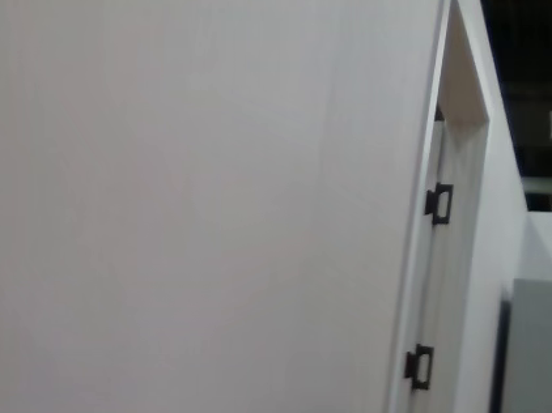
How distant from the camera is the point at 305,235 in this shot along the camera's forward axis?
95.4cm

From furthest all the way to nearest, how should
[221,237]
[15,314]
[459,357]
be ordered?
[459,357] → [221,237] → [15,314]

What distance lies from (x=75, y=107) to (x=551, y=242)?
2.809 metres

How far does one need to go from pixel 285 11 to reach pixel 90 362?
1.464 ft

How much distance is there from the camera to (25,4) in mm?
468

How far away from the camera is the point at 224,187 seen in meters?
0.731

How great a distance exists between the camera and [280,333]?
0.898 m

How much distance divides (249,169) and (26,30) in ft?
1.113

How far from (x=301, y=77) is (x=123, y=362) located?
1.408ft

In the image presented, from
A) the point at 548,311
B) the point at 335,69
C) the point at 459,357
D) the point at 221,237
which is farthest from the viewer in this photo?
the point at 548,311

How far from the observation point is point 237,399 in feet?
2.594

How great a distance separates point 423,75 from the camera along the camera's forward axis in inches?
57.14

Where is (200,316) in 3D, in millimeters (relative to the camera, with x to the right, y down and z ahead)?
(-67, 98, 702)

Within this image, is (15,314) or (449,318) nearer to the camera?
(15,314)

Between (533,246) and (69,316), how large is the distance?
9.115 feet

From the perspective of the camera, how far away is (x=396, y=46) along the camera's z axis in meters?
1.267

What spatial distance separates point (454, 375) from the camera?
6.505 feet

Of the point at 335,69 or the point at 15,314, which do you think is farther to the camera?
the point at 335,69

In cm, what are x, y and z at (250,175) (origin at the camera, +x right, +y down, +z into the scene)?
(-2.5, -3.0, 78.5)

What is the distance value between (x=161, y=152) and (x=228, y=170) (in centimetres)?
12.3

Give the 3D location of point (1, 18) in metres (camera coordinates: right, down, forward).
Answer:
(-0.155, -0.107, 0.450)

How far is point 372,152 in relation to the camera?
1.195m

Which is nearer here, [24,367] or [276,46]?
[24,367]
